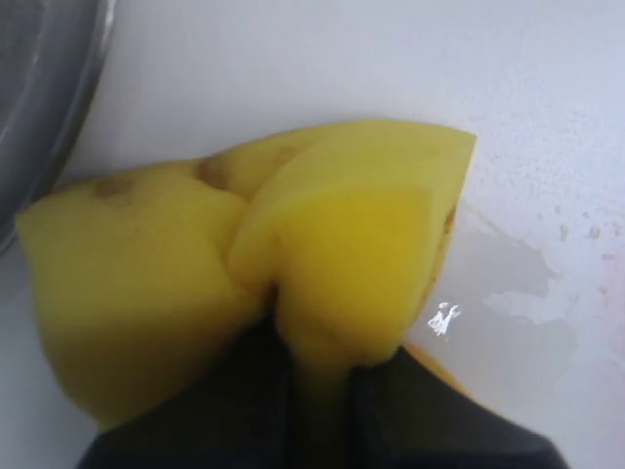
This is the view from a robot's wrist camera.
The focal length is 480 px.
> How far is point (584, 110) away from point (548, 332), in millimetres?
I get 57 mm.
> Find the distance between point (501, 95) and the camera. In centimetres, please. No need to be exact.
12 cm, roughly.
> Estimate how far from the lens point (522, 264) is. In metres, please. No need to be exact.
Depth: 0.12 m.
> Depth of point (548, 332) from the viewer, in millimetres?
About 128 mm.
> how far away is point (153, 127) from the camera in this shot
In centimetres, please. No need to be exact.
Close to 12 cm.
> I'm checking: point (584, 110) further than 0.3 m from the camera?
No
